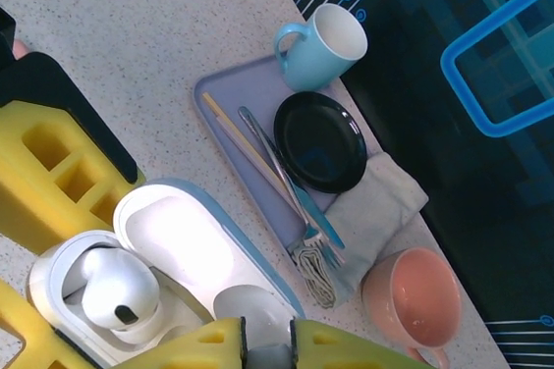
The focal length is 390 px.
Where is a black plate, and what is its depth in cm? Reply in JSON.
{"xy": [320, 144], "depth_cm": 52.8}
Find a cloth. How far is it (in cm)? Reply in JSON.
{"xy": [368, 213], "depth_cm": 51.6}
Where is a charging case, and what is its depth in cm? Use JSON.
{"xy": [214, 275], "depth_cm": 9.0}
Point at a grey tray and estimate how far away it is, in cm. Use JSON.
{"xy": [253, 85], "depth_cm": 52.0}
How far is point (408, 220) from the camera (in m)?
0.542
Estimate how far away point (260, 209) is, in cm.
46.7
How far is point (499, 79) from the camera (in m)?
0.450
